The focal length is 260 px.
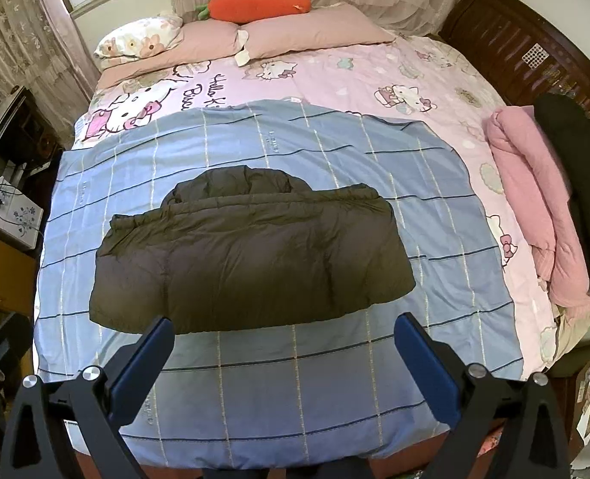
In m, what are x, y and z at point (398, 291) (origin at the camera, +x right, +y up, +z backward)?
(0.203, -0.102, -0.483)

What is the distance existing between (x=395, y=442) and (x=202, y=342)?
1.665 feet

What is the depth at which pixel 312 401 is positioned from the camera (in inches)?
19.07

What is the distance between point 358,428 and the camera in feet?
1.50

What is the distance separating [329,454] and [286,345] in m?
0.28

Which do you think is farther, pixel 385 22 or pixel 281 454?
pixel 385 22

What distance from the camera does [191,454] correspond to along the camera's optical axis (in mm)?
426

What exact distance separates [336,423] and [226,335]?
315mm

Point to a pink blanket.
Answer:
(534,193)

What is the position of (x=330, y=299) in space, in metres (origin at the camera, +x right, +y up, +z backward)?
(0.064, -0.110, -0.471)

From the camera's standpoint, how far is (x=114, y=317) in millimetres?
424

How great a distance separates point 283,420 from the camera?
0.47 meters

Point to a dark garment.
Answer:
(585, 193)

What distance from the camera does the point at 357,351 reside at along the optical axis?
1.733ft

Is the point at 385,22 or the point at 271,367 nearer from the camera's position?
the point at 271,367

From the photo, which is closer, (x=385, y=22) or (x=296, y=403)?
(x=296, y=403)

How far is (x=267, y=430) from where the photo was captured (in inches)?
17.96

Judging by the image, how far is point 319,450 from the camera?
0.43 meters

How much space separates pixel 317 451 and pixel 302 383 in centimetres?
17.2
